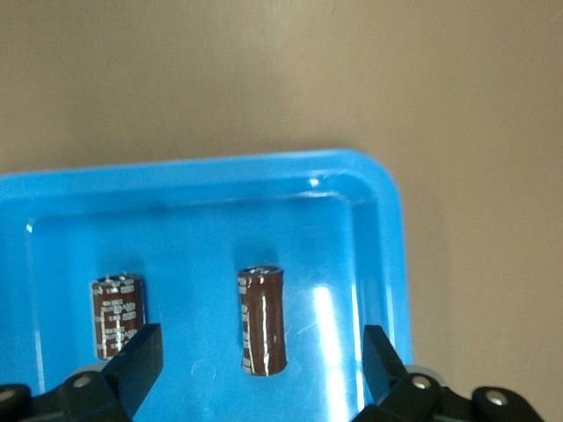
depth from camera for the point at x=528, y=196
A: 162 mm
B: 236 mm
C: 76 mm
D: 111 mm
B
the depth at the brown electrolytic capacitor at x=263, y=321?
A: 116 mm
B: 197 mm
B
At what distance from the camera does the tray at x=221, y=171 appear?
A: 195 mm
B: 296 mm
A
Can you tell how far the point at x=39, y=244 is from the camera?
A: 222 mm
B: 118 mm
A
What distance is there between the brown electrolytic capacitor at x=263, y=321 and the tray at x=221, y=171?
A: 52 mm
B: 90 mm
B
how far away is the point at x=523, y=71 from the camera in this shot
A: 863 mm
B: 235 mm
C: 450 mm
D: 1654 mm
B
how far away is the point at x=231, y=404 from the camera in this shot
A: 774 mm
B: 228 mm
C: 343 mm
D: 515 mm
B
